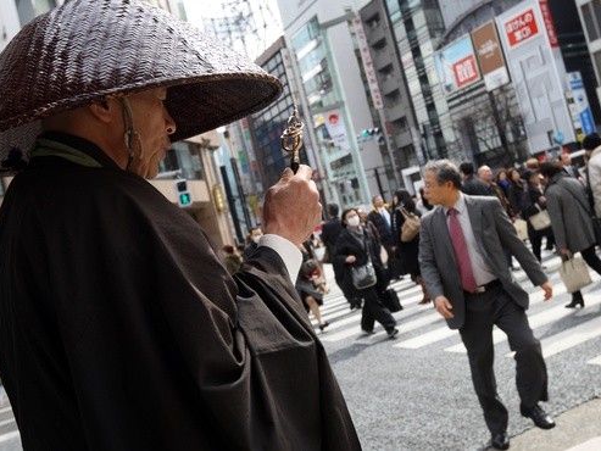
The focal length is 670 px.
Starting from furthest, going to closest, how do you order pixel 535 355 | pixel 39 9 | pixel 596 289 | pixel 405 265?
pixel 39 9, pixel 405 265, pixel 596 289, pixel 535 355

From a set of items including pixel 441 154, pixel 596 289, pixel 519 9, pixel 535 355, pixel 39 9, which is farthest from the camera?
pixel 441 154

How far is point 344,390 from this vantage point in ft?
20.6

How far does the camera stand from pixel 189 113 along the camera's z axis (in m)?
2.07

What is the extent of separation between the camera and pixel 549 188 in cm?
767

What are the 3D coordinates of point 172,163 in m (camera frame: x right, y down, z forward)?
(-5.46, -2.63, 28.68)

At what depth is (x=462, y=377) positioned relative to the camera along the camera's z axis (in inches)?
227

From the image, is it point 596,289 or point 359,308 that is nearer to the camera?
point 596,289

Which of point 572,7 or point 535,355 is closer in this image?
point 535,355

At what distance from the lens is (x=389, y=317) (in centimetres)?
856

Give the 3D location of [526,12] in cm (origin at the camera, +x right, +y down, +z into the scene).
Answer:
(1588, -1498, 4678)

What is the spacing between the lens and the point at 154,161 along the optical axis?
5.23 feet

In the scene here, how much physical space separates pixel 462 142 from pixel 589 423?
5421 cm

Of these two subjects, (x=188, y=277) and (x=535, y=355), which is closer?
(x=188, y=277)

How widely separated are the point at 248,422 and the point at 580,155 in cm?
3228

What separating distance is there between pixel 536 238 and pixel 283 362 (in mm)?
10380

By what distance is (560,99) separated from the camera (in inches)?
1794

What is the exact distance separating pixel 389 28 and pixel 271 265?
65672mm

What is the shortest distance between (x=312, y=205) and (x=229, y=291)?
1.27 ft

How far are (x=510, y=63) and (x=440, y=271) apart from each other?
49.2 metres

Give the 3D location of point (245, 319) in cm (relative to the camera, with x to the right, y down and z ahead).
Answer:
(-11, 19, 136)

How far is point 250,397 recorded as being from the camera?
4.18 ft

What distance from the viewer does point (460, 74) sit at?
55432 mm
